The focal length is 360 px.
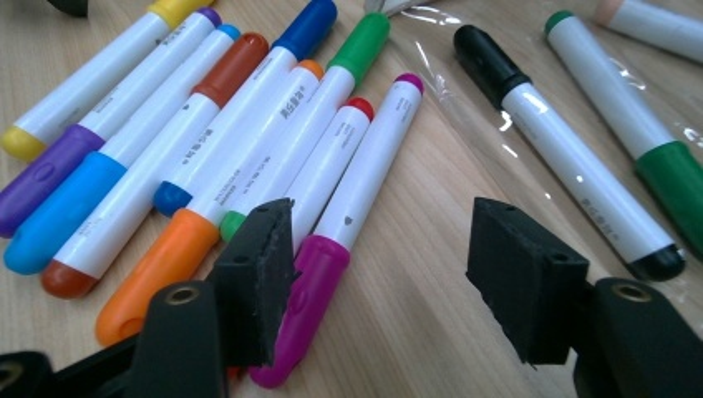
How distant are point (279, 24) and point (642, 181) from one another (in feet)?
0.625

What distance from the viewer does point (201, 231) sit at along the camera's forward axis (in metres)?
0.123

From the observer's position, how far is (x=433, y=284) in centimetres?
12.8

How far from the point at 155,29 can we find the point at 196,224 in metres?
0.114

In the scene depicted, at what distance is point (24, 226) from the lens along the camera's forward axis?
0.121 m

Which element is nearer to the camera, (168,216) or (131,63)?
(168,216)

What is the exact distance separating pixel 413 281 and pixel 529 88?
9.7 centimetres

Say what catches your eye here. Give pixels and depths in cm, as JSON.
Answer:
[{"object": "magenta marker", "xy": [365, 191], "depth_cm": 13.0}]

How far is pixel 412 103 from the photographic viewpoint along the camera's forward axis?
152mm

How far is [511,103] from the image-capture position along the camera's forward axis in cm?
15.5

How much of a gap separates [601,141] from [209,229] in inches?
6.61

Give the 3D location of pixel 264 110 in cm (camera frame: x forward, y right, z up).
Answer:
(14.9, -3.6, 3.7)

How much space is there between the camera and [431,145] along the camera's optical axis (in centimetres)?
15.8

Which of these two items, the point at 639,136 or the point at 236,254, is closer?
the point at 236,254

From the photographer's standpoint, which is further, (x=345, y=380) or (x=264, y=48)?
(x=264, y=48)

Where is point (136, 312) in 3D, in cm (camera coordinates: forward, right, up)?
(10.9, -6.5, -3.4)

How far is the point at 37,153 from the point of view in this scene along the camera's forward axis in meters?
0.146

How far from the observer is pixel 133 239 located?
5.31 inches
